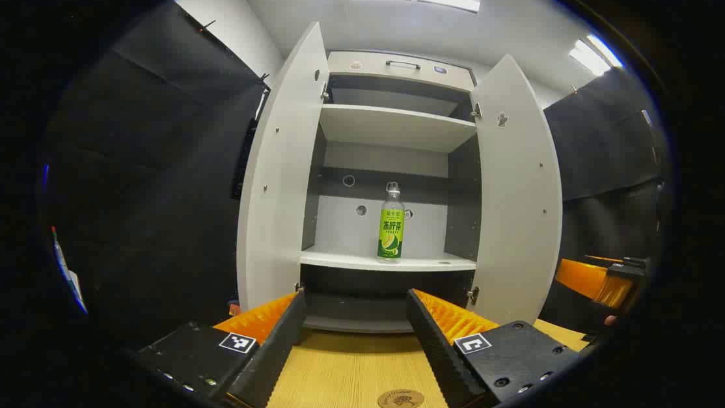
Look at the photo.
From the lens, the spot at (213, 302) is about 67.7cm away.
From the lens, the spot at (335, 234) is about 72.1cm away.
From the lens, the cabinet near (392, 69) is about 52.9cm away.
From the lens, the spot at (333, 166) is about 72.8cm away.
